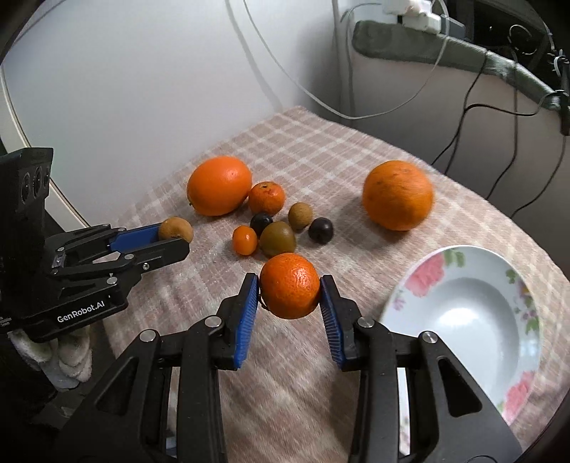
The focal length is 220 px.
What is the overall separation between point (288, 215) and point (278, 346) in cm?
12.3

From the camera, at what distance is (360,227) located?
0.685 feet

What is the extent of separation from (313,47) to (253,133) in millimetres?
237

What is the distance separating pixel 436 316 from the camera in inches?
5.24

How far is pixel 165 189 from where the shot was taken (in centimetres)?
29.3

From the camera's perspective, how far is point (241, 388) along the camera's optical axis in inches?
5.01

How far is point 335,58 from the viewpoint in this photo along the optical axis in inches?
15.29

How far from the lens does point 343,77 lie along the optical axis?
0.424m

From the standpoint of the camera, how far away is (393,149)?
28.2 centimetres

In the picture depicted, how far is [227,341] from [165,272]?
166mm

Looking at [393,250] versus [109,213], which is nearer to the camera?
[393,250]

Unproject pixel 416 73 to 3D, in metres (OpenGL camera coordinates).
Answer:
(0.239, 0.278, -0.276)

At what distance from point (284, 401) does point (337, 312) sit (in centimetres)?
9.8

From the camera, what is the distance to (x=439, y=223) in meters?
0.196

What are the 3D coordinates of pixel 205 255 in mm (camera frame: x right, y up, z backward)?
(-82, -31, -209)

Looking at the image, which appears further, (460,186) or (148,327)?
(460,186)

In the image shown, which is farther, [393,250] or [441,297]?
[393,250]

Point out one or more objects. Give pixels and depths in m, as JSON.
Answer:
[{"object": "small mandarin", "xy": [289, 285], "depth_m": 0.103}, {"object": "white flowered plate", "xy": [459, 317], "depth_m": 0.128}, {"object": "white wall", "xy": [142, 71], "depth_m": 0.202}, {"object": "tiny orange fruit", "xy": [244, 240], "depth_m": 0.194}, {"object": "greenish fruit", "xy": [278, 239], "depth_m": 0.187}, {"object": "brown fruit", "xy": [300, 215], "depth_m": 0.209}]
